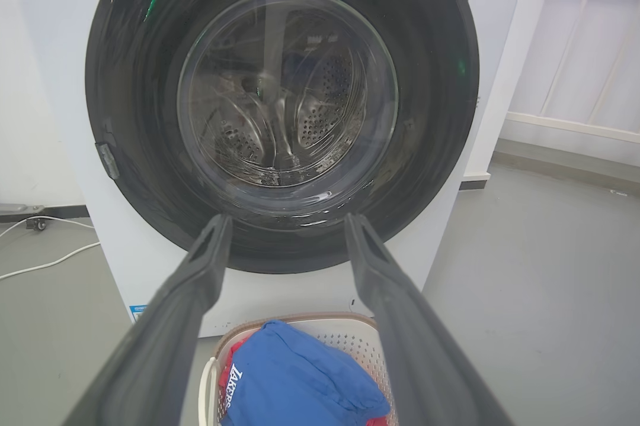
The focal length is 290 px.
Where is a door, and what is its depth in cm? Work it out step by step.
Location: (430, 118)
Opposite edges: (94, 136), (467, 136)
Apparent size = 467 - 94 = 373 px
Physical size: about 48.3 cm
Depth = focal length * physical size / apparent size = 290 * 48.3 / 373 = 37.6 cm
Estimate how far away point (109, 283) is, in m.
0.780
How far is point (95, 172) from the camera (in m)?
0.395
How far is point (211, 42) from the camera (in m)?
0.357
